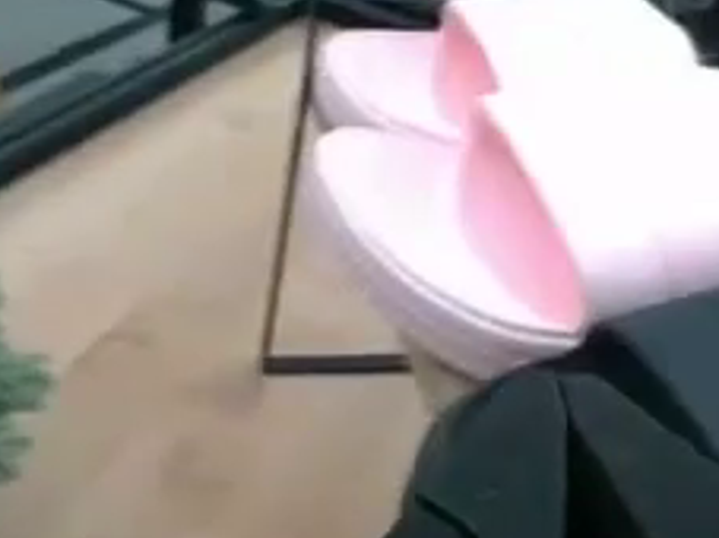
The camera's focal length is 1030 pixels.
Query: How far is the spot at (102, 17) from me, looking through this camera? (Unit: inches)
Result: about 112.5in
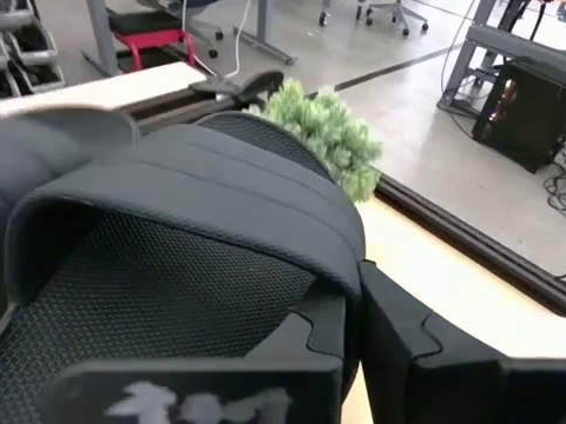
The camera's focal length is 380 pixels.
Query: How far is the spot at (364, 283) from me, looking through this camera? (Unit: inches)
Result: about 3.4in
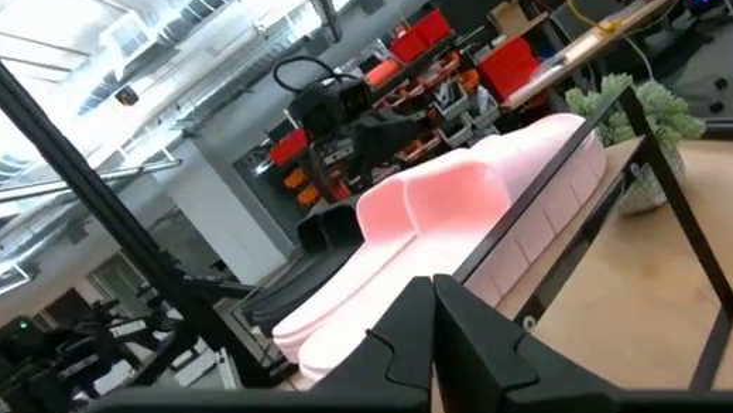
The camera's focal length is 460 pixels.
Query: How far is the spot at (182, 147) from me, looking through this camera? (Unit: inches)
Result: about 202.5in
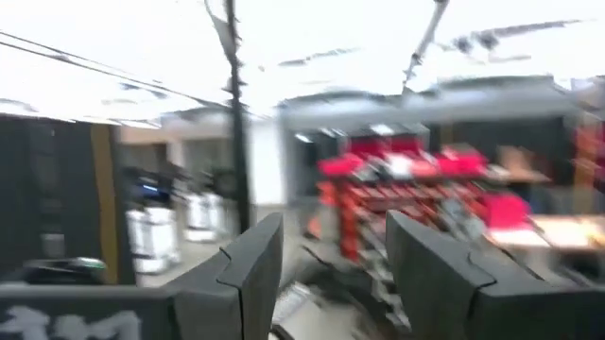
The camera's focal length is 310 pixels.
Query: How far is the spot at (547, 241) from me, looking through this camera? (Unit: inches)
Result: about 76.3in
